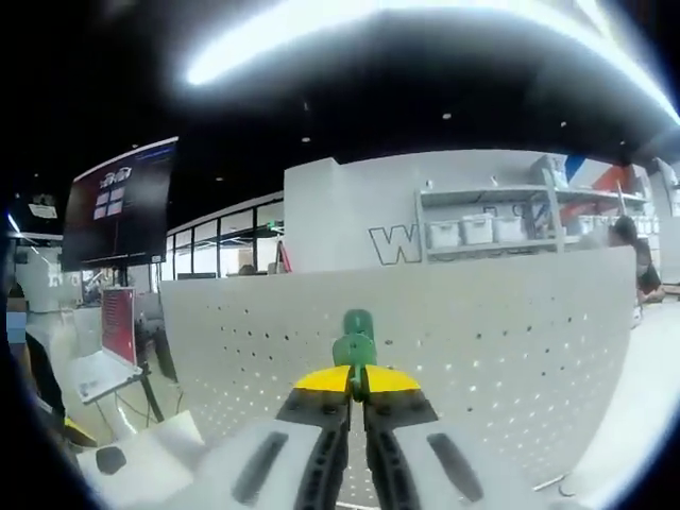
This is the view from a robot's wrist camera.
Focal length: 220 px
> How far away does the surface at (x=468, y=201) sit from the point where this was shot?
Approx. 220.2 cm
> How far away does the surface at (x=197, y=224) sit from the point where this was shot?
Approx. 443.4 cm
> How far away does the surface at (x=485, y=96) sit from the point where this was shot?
Approx. 154.3 cm
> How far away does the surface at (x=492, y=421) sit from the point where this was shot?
Approx. 14.9 cm
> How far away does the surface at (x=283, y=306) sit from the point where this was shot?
Approx. 21.1 cm
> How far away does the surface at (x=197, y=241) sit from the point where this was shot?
Approx. 444.1 cm
